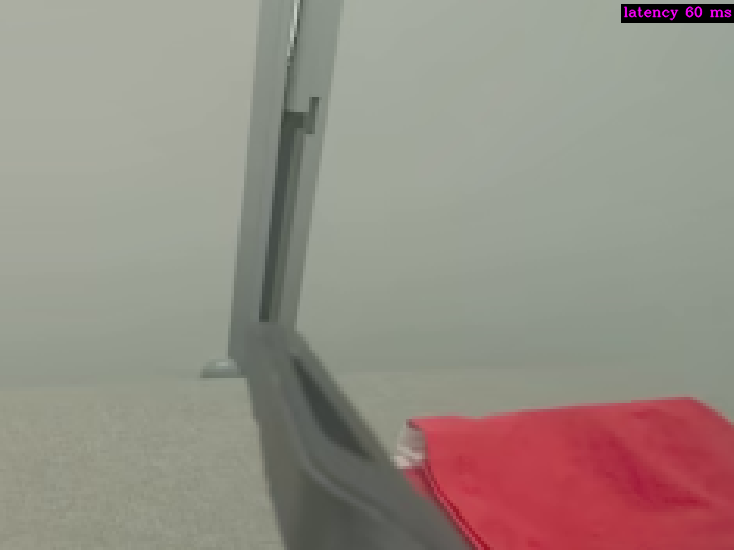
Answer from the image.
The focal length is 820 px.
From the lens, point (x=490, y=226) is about 84.2 cm away.
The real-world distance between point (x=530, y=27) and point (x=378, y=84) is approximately 13.7 cm.
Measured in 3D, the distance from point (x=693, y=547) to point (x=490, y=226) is 53.3 cm.
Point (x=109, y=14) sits 62.5 cm from the camera.
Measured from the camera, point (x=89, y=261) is 69.5 cm away.
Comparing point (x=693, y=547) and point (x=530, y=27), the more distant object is point (x=530, y=27).
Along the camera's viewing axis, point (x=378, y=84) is 74.8 cm out.
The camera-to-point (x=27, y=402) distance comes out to 43.5 cm.
